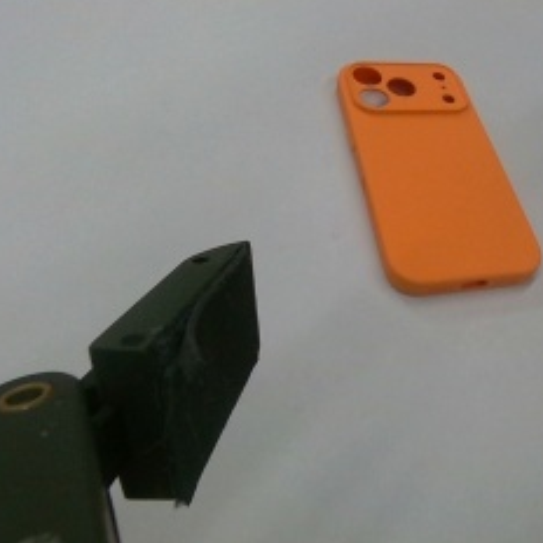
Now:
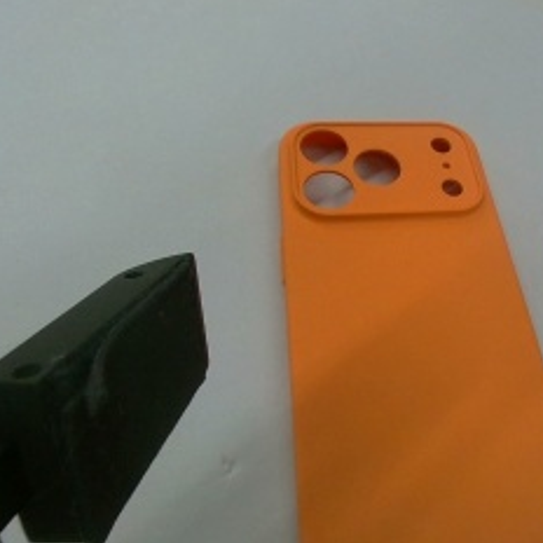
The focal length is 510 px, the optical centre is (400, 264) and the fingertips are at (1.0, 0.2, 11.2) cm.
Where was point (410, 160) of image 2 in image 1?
[421, 84]
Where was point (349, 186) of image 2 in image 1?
[386, 96]
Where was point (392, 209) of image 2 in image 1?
[414, 108]
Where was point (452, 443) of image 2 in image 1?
[463, 219]
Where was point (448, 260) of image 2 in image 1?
[450, 135]
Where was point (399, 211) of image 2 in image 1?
[418, 109]
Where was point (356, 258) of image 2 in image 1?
[397, 133]
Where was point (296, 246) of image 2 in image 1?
[359, 127]
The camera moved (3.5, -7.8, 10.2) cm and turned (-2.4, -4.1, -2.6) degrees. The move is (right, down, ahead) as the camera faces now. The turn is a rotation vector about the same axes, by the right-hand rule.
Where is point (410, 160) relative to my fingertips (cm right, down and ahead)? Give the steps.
In image 1: (421, 84)
Lens distortion: small
Without the rotation = (421, 84) rotated by (2.4, 4.1, 2.6) degrees = (467, 60)
Parallax in y = 60 - 160 = -100 px
Pixels from centre = 60 - 264 = -204 px
Depth = (focal length · move down - pixels from centre · move ahead) / parallax = (510 · (-7.8) - (-204) · 10.2) / (-100) = (-3978 - (-2080.8)) / (-100) = -1897.2 / (-100) = 19.0 cm
Right of the camera = (x - centre x) · depth / focal length = (410 - 400) · 19.0 / 510 = 0.4 cm
Down from the camera = (y - centre y) · depth / focal length = (160 - 264) · 19.0 / 510 = -3.9 cm
From the fingertips = (right, down, depth) - fingertips = (0.4, -3.9, 19.0) - (1.0, 0.2, 11.2) = (-0.6, -4.1, 7.8) cm
Between the fingers? no
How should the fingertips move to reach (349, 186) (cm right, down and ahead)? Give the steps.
In image 1: (386, 96)
Lens distortion: small
Without the rotation = (386, 96) rotated by (2.4, 4.1, 2.6) degrees = (431, 72)
Parallax in y = 72 - 186 = -114 px
Pixels from centre = 72 - 264 = -192 px
Depth = (focal length · move down - pixels from centre · move ahead) / parallax = (510 · (-7.8) - (-192) · 10.2) / (-114) = (-3978 - (-1958.4)) / (-114) = -2019.6 / (-114) = 17.7 cm
Right of the camera = (x - centre x) · depth / focal length = (349 - 400) · 17.7 / 510 = -1.8 cm
Down from the camera = (y - centre y) · depth / focal length = (186 - 264) · 17.7 / 510 = -2.7 cm
From the fingertips = (right, down, depth) - fingertips = (-1.8, -2.7, 17.7) - (1.0, 0.2, 11.2) = (-2.8, -2.9, 6.5) cm
Between the fingers? no
